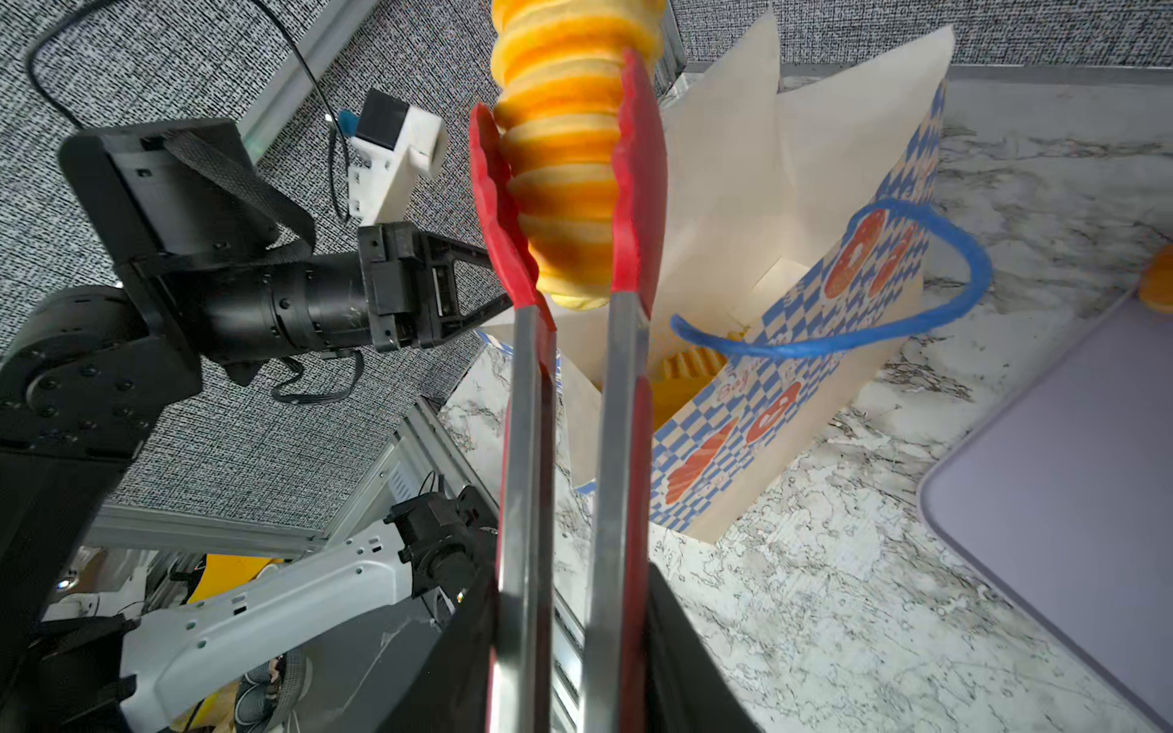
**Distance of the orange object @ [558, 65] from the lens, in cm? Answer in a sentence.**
Along the camera's viewing axis, the orange object @ [558, 65] is 11.9 centimetres out.

